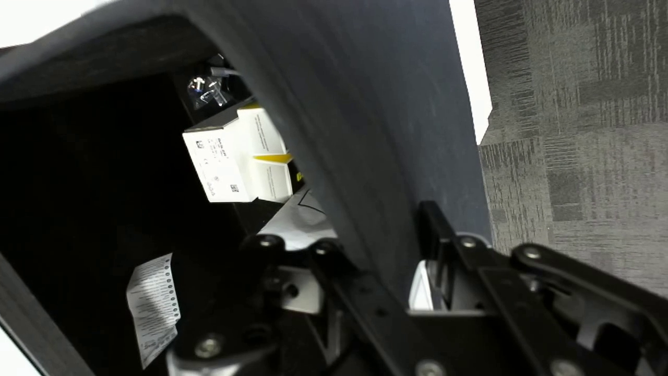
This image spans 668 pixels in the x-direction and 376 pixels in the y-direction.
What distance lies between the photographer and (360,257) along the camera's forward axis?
123 mm

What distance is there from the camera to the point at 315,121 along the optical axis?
0.395ft

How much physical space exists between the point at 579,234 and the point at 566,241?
5.1 centimetres

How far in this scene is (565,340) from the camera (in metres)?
0.077

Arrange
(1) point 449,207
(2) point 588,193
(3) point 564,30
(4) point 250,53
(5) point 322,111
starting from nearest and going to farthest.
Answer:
(4) point 250,53 < (5) point 322,111 < (1) point 449,207 < (3) point 564,30 < (2) point 588,193

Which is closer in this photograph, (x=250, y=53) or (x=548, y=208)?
(x=250, y=53)

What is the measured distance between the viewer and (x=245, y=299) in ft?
0.324

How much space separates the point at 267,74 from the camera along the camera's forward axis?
0.108 metres

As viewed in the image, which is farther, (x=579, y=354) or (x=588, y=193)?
(x=588, y=193)

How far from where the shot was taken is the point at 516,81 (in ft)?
4.030

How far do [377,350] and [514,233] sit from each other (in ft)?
5.120

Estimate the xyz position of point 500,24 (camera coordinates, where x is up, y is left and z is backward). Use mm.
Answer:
(505, -500, -1175)

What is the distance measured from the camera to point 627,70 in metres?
1.084

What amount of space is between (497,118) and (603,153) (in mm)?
334

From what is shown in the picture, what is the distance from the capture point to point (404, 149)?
17.4cm

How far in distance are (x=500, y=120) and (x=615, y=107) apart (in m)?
0.319

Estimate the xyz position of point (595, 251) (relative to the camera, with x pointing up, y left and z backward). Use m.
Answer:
(-0.223, -0.922, -1.368)

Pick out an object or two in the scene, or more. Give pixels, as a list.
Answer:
- clear plastic bag [209,92]
- white carton [224,166]
- printed paper [154,308]
